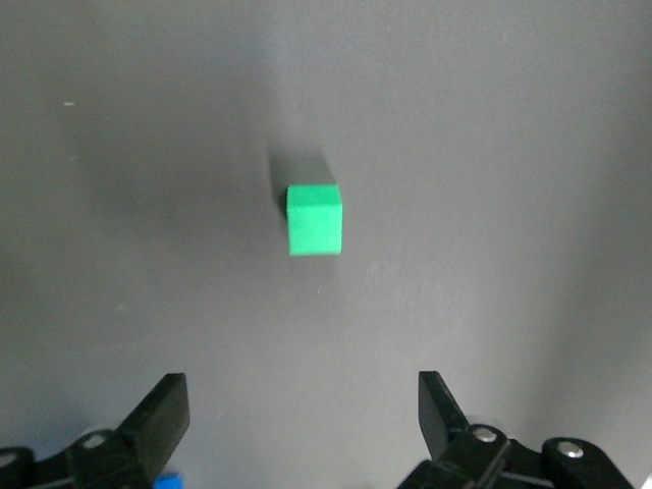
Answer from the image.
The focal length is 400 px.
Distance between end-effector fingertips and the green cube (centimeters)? Approximately 13.2 centimetres.
